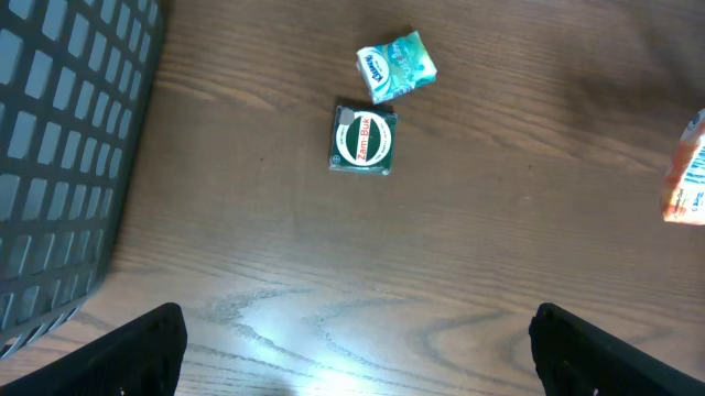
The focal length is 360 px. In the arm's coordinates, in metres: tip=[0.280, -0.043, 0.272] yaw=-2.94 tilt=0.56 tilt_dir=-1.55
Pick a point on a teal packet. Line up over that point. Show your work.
Teal packet: pixel (394, 65)
Going straight down, the gripper lands at: (323, 256)
Offset right in the picture ≈ 0.066 m
Offset up in the picture ≈ 0.193 m
Picture right, in the arm's axes = (cos(yaw), sin(yaw)) = (cos(-2.94), sin(-2.94)) = (-0.980, -0.200)
Picture up, in the arm's axes = (-sin(yaw), cos(yaw)) = (0.200, -0.980)
Move = offset right * picture right + offset up * picture up = 0.066 * (-0.980, -0.200) + 0.193 * (0.200, -0.980) = (-0.026, -0.202) m
Target = tip + move = (0.280, -0.043) + (-0.026, -0.202) = (0.254, -0.245) m
Distance to move = sqrt((-0.026)^2 + (-0.202)^2) = 0.204 m
Lined up already (within 0.02 m)? 0.204 >= 0.02, so no
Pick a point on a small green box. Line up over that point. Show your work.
Small green box: pixel (366, 127)
Going straight down, the gripper lands at: (323, 256)
Offset right in the picture ≈ 0.039 m
Offset up in the picture ≈ 0.131 m
Picture right, in the arm's axes = (cos(yaw), sin(yaw)) = (cos(-2.94), sin(-2.94)) = (-0.980, -0.200)
Picture up, in the arm's axes = (-sin(yaw), cos(yaw)) = (0.200, -0.980)
Move = offset right * picture right + offset up * picture up = 0.039 * (-0.980, -0.200) + 0.131 * (0.200, -0.980) = (-0.012, -0.136) m
Target = tip + move = (0.280, -0.043) + (-0.012, -0.136) = (0.268, -0.179) m
Distance to move = sqrt((-0.012)^2 + (-0.136)^2) = 0.137 m
Lined up already (within 0.02 m)? 0.137 >= 0.02, so no
